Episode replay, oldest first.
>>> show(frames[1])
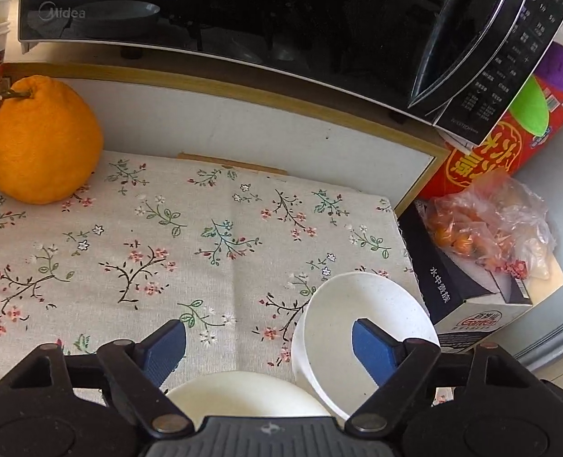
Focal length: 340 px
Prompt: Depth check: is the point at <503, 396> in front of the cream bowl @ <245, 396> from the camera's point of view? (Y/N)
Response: Y

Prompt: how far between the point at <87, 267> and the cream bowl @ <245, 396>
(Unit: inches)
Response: 5.7 inches

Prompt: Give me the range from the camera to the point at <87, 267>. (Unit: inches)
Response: 8.4 inches

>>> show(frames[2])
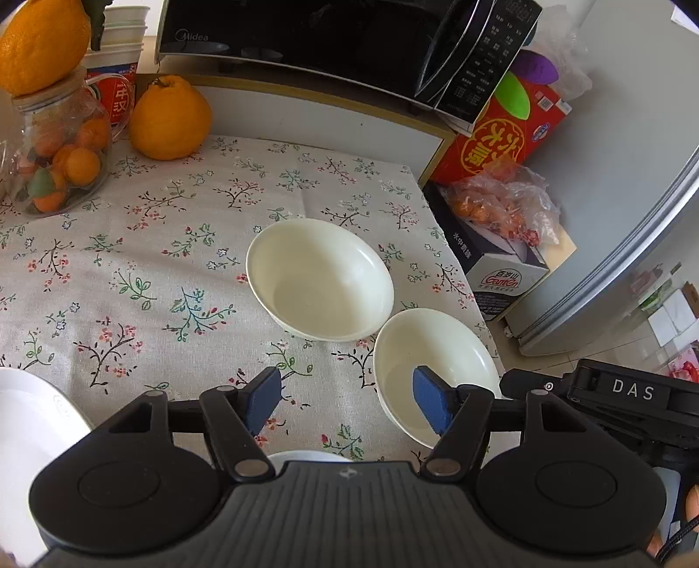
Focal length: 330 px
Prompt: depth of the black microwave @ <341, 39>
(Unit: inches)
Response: 11.8 inches

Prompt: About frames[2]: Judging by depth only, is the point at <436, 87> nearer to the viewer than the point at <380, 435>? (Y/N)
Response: N

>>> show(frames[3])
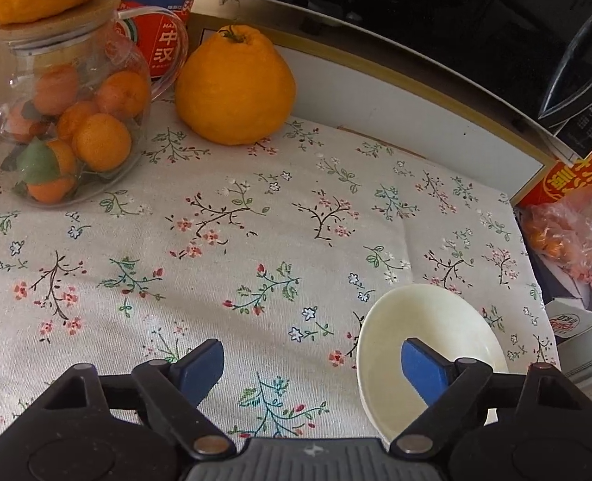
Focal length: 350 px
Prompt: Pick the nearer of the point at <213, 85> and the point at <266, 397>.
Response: the point at <266, 397>

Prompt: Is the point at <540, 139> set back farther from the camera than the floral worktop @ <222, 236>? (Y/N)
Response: Y

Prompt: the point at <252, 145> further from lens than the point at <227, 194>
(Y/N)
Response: Y

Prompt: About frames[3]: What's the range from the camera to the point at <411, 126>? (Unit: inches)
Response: 14.8 inches

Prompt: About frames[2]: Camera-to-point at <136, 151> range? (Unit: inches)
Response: 12.0 inches

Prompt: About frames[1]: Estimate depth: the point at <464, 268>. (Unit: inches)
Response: 20.4 inches

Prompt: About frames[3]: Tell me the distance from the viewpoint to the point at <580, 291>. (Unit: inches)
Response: 20.0 inches

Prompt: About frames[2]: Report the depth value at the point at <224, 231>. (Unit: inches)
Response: 11.5 inches

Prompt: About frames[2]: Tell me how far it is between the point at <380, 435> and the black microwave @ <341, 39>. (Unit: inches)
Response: 16.6 inches

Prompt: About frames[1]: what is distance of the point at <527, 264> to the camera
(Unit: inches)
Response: 20.5 inches

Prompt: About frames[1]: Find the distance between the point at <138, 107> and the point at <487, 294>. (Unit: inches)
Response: 23.0 inches

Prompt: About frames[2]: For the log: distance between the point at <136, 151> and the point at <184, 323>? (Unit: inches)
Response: 9.9 inches

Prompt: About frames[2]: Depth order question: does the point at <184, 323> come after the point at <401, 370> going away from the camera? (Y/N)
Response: N

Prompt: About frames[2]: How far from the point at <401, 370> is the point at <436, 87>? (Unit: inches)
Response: 14.6 inches

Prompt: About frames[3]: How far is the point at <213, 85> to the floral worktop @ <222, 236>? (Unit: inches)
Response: 4.5 inches

